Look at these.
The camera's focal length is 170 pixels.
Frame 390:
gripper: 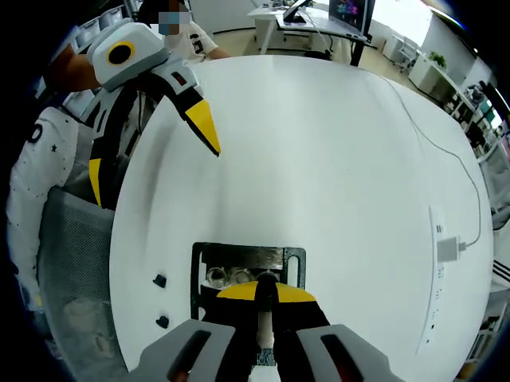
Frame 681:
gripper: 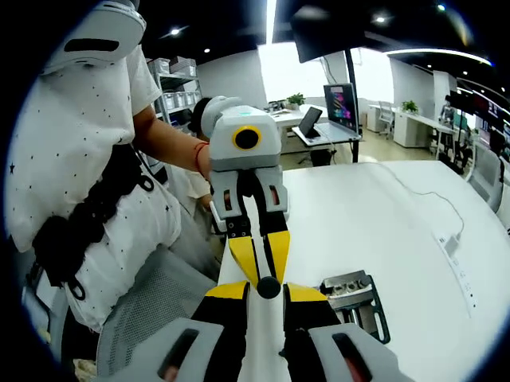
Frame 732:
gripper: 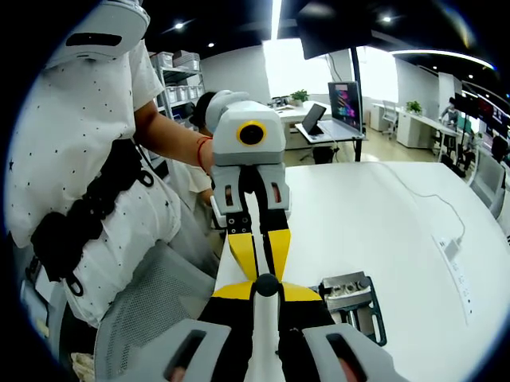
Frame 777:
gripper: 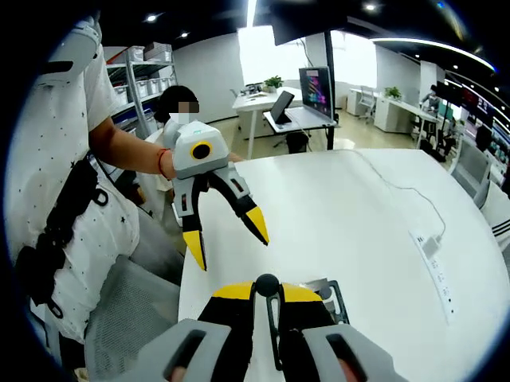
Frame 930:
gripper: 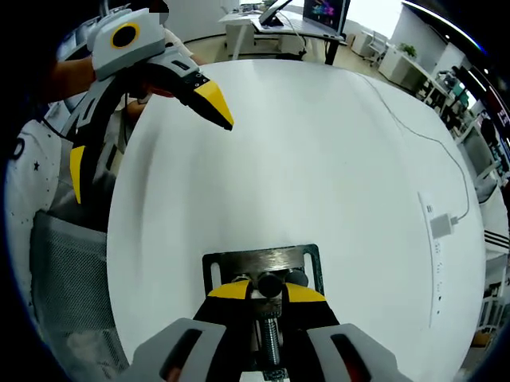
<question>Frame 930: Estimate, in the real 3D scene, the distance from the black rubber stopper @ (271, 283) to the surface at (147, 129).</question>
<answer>Around 34.1 cm</answer>
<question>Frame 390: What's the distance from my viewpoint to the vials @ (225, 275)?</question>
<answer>Around 14.1 cm</answer>
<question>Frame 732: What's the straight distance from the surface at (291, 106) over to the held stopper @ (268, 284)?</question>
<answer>Around 298.0 cm</answer>
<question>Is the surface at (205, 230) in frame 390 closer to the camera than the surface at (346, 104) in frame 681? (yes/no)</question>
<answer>Yes</answer>
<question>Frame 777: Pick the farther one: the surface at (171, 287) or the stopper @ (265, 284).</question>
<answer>The surface at (171, 287)</answer>
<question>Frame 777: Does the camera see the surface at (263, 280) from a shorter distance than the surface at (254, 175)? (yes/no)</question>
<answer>Yes</answer>
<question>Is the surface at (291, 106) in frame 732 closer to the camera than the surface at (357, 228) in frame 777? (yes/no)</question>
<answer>No</answer>
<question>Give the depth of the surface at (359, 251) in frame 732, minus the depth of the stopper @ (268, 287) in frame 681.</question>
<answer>21.2 cm</answer>
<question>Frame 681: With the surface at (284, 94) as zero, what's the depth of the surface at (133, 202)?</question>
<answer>Around -330.5 cm</answer>
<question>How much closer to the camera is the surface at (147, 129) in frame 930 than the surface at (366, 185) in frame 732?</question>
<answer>25.2 cm</answer>
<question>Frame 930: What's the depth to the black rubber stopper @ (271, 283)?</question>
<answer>Around 11.6 cm</answer>
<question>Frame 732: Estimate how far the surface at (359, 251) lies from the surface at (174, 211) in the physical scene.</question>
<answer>Around 40.3 cm</answer>
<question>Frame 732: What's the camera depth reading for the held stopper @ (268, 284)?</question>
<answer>Around 11.7 cm</answer>
